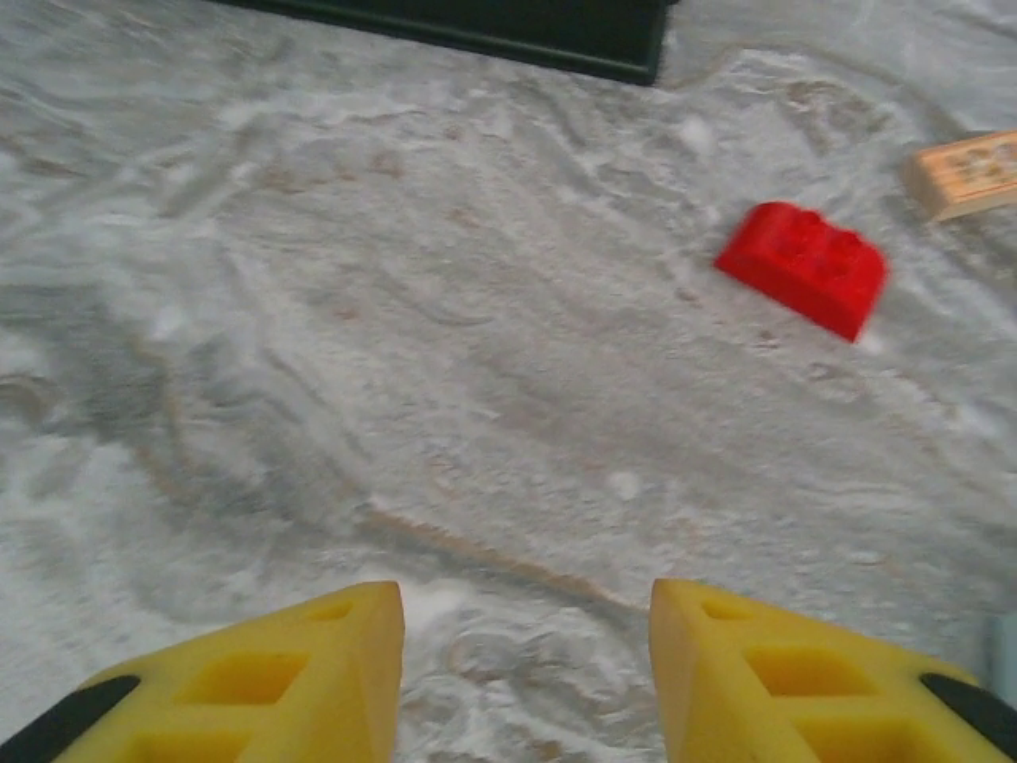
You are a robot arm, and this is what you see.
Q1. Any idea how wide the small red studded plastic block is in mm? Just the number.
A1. 36

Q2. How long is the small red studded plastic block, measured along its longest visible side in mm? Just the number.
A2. 59

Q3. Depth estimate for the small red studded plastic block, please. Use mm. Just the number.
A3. 235

